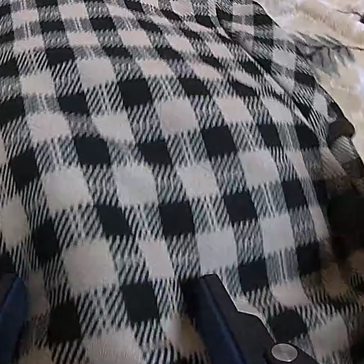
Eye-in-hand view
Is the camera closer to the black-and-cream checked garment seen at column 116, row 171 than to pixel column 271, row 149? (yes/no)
yes
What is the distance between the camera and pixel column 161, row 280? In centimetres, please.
11.6 centimetres
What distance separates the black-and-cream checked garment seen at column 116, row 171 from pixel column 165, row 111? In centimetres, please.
4.0 centimetres
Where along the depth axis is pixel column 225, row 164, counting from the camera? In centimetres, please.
15.2 centimetres
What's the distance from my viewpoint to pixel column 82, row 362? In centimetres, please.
9.5 centimetres
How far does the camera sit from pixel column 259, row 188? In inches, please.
6.1 inches
